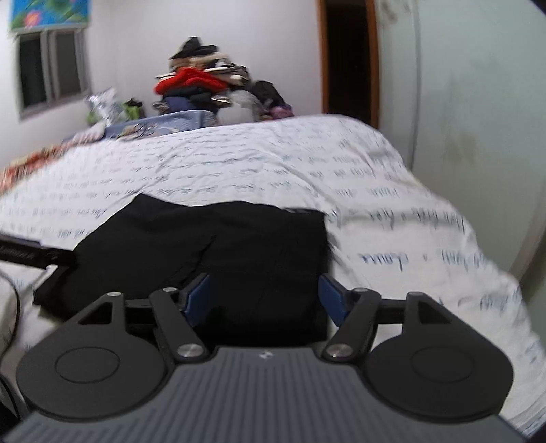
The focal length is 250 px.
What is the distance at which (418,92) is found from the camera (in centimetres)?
78.5

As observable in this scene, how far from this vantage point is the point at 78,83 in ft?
6.674

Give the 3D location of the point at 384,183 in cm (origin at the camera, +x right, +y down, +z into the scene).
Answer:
(16.3, -5.1, 32.9)

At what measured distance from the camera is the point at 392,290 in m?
0.181

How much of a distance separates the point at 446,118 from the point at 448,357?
0.826 meters

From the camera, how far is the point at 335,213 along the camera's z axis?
0.281m

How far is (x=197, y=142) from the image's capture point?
688 mm

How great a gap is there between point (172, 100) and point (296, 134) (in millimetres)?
1920

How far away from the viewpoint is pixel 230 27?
220.8cm

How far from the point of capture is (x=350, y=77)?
10.667 feet

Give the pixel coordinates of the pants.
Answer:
[239,245]

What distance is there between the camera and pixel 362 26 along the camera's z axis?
2725 millimetres

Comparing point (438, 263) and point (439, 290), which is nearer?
point (439, 290)

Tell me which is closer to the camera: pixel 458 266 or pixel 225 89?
pixel 458 266

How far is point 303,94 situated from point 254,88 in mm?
549

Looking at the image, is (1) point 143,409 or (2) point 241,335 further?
(2) point 241,335

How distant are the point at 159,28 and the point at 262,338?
3.419 m

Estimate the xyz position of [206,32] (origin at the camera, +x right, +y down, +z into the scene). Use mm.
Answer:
(-691, -2117, 2253)
